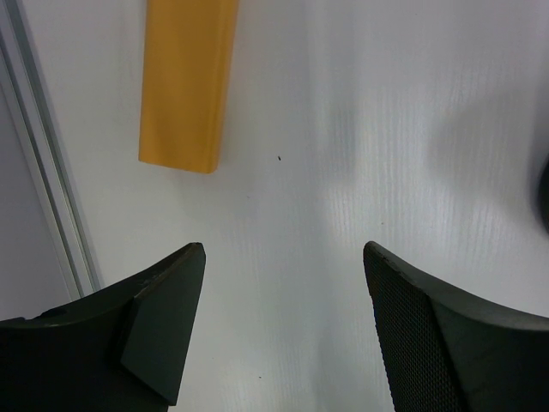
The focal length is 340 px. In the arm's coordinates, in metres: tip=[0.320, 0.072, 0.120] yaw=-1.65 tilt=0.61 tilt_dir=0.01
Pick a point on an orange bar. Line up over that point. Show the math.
Orange bar: pixel (184, 81)
Spot straight below the gripper: (291, 195)
Error right in the picture ≈ -0.064 m
Error up in the picture ≈ 0.078 m
Picture right, in the arm's axes = (cos(yaw), sin(yaw)) = (cos(-1.65), sin(-1.65)) = (-0.079, -0.997)
Picture up, in the arm's axes = (-sin(yaw), cos(yaw)) = (0.997, -0.079)
Move = error right * picture right + error up * picture up = -0.064 * (-0.079, -0.997) + 0.078 * (0.997, -0.079) = (0.083, 0.058) m
New position = tip + move = (0.320, 0.072) + (0.083, 0.058) = (0.403, 0.130) m
Distance to move = sqrt(0.083^2 + 0.058^2) = 0.101 m
Lined up to begin with (within 0.02 m)? 0.101 >= 0.02, so no
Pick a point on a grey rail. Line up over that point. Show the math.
Grey rail: pixel (44, 172)
Spot straight below the gripper: (291, 195)
Error right in the picture ≈ -0.192 m
Error up in the picture ≈ 0.018 m
Picture right, in the arm's axes = (cos(yaw), sin(yaw)) = (cos(-1.65), sin(-1.65)) = (-0.079, -0.997)
Picture up, in the arm's axes = (-sin(yaw), cos(yaw)) = (0.997, -0.079)
Move = error right * picture right + error up * picture up = -0.192 * (-0.079, -0.997) + 0.018 * (0.997, -0.079) = (0.033, 0.190) m
New position = tip + move = (0.320, 0.072) + (0.033, 0.190) = (0.353, 0.262) m
Distance to move = sqrt(0.033^2 + 0.190^2) = 0.193 m
Lined up to begin with (within 0.02 m)? 0.193 >= 0.02, so no
